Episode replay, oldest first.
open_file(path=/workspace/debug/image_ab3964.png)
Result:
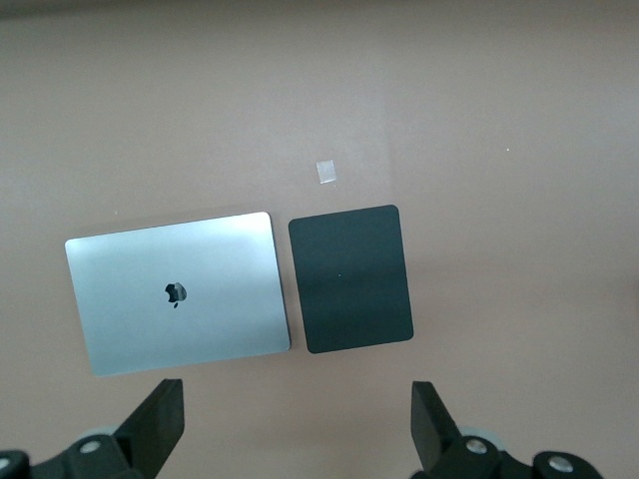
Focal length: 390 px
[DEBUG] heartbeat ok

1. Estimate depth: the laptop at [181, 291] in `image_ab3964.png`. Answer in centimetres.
56.9cm.
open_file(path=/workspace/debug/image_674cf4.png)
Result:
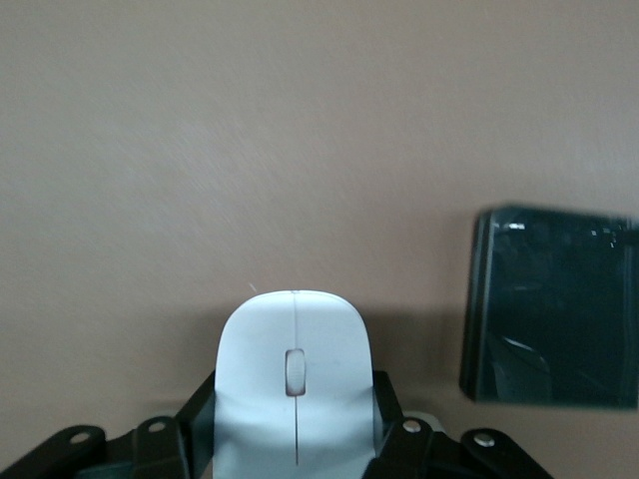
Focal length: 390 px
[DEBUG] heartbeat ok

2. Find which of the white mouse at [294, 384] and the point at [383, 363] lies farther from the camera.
The point at [383, 363].
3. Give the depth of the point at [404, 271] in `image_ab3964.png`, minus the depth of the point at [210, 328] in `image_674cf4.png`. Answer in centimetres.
41.7cm.
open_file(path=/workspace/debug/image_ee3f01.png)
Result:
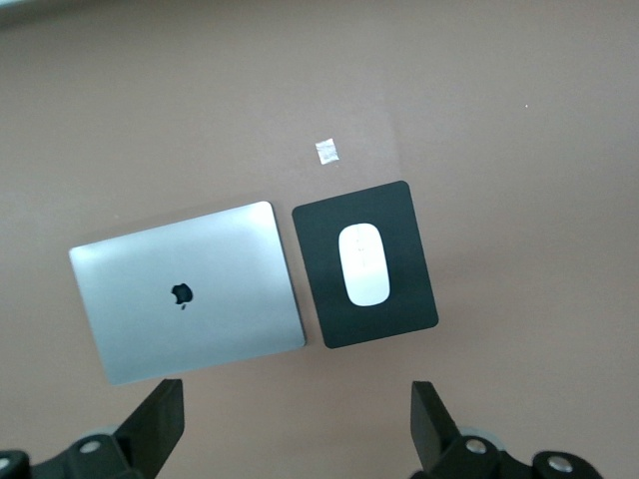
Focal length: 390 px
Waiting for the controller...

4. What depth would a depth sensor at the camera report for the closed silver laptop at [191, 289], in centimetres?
54.6cm.
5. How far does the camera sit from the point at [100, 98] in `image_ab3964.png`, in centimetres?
55.1cm.
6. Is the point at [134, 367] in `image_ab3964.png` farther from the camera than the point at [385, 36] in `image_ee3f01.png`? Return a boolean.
True
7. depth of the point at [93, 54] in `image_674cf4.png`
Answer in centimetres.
16.0cm.
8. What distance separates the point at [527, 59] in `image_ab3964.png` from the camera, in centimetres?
54.8cm.
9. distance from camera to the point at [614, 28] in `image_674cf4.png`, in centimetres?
18.2cm.
